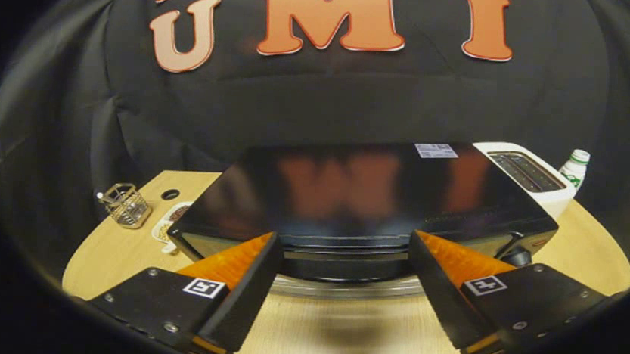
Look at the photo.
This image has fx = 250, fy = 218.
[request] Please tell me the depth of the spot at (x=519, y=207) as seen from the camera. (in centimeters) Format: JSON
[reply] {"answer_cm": 19.1}
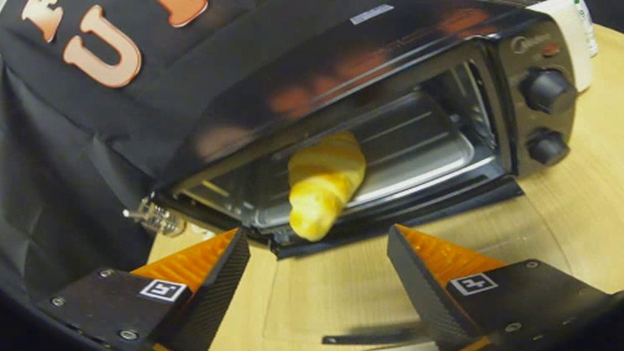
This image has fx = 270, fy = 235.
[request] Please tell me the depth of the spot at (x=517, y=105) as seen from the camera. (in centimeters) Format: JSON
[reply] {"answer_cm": 14.0}
